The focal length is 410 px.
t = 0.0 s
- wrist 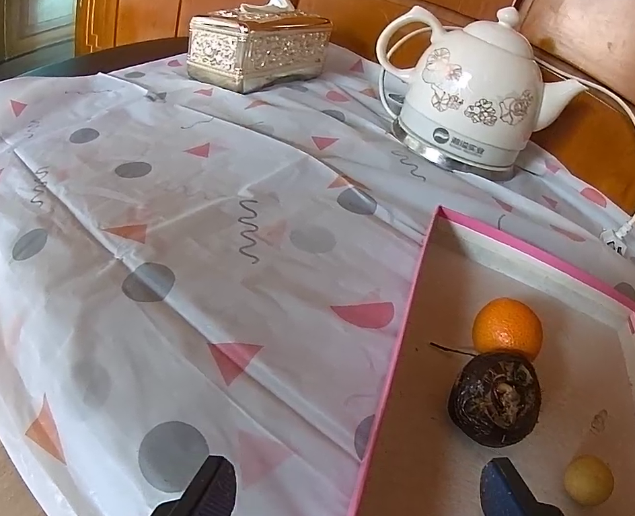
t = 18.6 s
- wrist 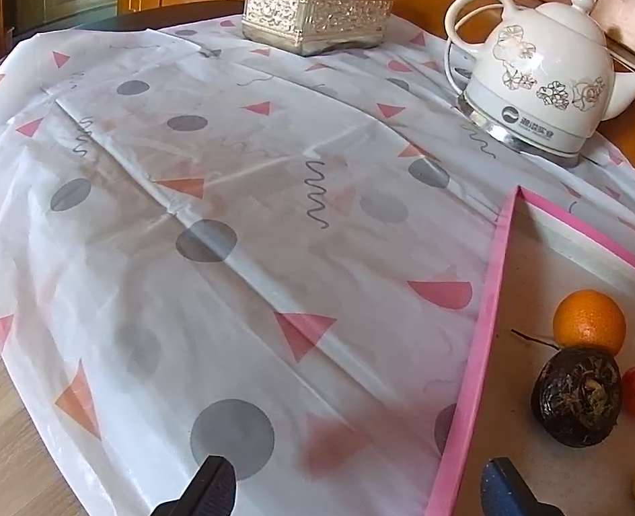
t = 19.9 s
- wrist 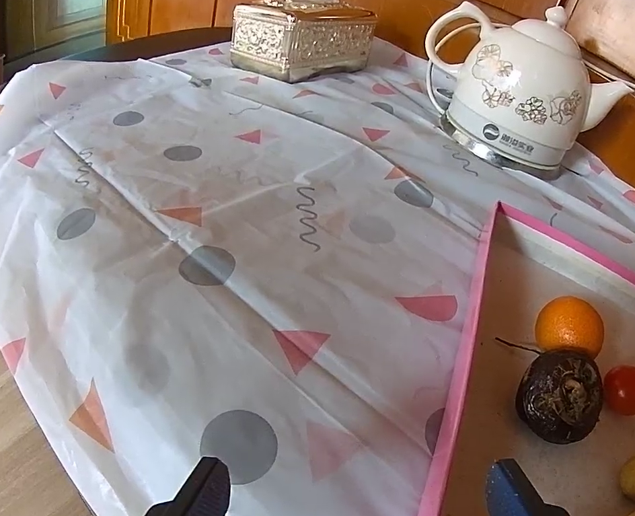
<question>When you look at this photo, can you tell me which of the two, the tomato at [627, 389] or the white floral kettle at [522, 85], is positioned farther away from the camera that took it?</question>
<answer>The white floral kettle</answer>
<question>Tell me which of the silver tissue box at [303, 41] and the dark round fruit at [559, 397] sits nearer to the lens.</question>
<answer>The dark round fruit</answer>
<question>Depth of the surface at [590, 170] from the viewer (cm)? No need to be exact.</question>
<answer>Approx. 43 centimetres</answer>
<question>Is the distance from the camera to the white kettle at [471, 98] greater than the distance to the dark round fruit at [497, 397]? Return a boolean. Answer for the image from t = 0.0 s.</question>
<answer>True</answer>
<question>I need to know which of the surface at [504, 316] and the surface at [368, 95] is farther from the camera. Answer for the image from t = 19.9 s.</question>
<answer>The surface at [368, 95]</answer>
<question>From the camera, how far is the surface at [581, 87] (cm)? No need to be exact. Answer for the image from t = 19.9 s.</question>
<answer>Approx. 34 centimetres</answer>
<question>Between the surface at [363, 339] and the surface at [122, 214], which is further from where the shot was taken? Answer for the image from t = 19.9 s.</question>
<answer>The surface at [122, 214]</answer>
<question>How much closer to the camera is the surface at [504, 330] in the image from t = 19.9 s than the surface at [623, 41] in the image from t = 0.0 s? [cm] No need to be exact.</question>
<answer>14 centimetres</answer>
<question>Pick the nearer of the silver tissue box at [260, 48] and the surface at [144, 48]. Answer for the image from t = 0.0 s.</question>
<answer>The silver tissue box at [260, 48]</answer>
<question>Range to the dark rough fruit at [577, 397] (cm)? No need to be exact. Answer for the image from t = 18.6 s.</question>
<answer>Approx. 14 centimetres</answer>
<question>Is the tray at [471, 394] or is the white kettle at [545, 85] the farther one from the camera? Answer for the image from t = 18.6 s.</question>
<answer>The white kettle</answer>
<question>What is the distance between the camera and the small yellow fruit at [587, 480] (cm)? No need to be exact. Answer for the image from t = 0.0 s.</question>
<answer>Approx. 14 centimetres</answer>
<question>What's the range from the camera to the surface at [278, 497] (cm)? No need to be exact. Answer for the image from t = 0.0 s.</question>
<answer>Approx. 14 centimetres</answer>
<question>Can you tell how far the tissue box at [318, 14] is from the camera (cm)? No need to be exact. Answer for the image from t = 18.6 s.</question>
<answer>Approx. 42 centimetres</answer>
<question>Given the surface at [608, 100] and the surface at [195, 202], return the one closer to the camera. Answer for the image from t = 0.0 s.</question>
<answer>The surface at [195, 202]</answer>
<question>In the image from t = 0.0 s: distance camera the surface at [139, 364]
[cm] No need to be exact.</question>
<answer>Approx. 17 centimetres</answer>
